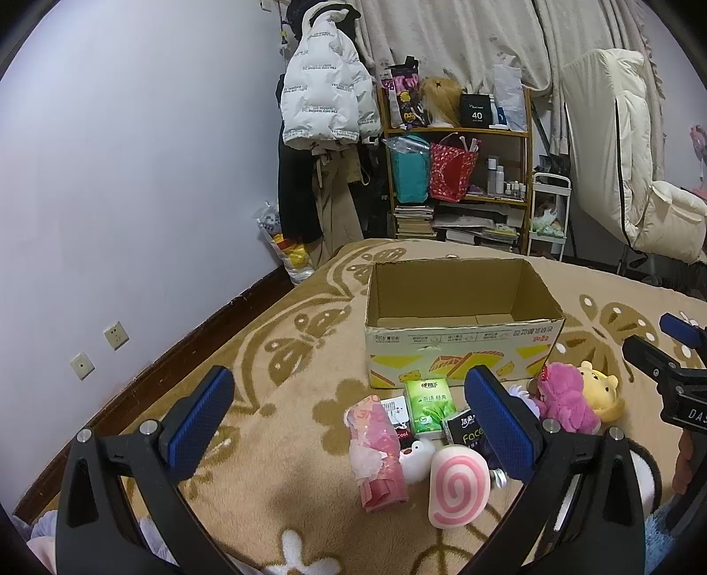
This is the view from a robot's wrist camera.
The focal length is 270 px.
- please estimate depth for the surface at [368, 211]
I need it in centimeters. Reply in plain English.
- Measured from the camera, the surface at [368, 211] is 134.5 centimeters away.
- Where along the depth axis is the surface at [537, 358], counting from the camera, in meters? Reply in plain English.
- The distance from the camera to the surface at [537, 358] is 0.280 meters.
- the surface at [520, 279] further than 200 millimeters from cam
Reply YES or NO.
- YES
